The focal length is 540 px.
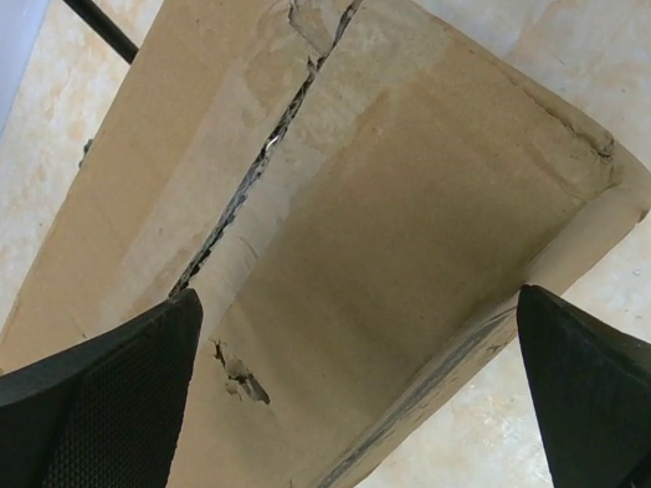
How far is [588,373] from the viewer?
0.333ft

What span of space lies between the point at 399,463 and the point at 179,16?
29.0cm

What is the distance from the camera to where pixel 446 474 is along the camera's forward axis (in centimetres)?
32.7

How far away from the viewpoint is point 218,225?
0.169 meters

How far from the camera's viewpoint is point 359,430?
0.146 meters

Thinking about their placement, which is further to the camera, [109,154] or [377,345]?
[109,154]

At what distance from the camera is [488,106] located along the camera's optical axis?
122 millimetres

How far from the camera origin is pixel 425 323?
0.134 metres

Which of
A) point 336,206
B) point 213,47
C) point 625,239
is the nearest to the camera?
point 336,206

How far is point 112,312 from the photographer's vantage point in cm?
20.3

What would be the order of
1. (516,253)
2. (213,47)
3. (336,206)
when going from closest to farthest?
(516,253)
(336,206)
(213,47)

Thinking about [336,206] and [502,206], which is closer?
[502,206]

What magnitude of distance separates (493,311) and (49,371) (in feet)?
0.317

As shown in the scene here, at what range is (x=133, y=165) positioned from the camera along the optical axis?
0.194m

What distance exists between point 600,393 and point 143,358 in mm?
88

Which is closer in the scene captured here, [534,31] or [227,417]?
[227,417]

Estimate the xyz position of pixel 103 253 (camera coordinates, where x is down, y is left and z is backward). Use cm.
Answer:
(0.4, 8.3, -20.6)

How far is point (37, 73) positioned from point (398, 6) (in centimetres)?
54.8

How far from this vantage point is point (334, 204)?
0.145m

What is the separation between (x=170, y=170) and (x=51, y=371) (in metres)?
0.102

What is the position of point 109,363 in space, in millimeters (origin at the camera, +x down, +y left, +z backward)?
(21, 37, -96)

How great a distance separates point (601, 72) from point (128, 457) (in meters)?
0.276

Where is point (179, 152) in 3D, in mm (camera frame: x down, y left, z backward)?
(-30, 48, -179)
